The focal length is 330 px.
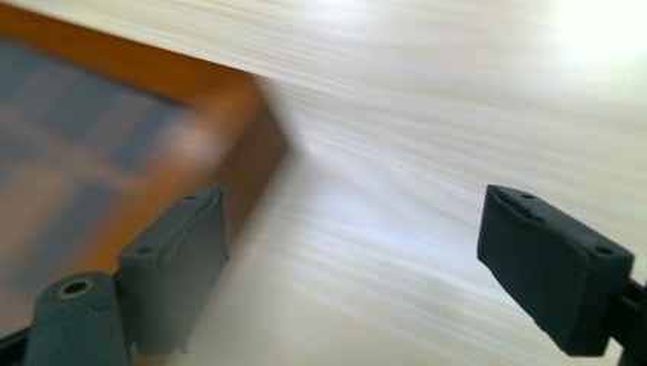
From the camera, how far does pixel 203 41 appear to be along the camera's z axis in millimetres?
256

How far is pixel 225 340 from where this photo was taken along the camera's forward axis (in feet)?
0.530

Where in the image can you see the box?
(130, 130)

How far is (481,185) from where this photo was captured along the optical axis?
0.168 meters

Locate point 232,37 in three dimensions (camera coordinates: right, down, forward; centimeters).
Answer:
(-6.9, -11.1, 25.1)

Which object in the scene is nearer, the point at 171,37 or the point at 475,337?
the point at 475,337

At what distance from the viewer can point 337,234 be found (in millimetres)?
173

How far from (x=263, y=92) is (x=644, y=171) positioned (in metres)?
0.184

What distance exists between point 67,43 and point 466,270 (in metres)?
0.282

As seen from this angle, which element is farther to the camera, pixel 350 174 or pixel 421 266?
pixel 350 174

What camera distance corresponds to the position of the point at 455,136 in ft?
0.595

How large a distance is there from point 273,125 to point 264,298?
0.089 meters

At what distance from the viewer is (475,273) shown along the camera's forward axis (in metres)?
0.152

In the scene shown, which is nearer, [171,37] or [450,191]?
[450,191]

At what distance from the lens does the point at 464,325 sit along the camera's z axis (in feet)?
0.473

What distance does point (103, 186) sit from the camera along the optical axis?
210 mm

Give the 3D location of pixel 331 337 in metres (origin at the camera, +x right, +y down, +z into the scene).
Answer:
(0.004, 0.072, 0.153)

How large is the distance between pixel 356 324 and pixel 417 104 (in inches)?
4.93
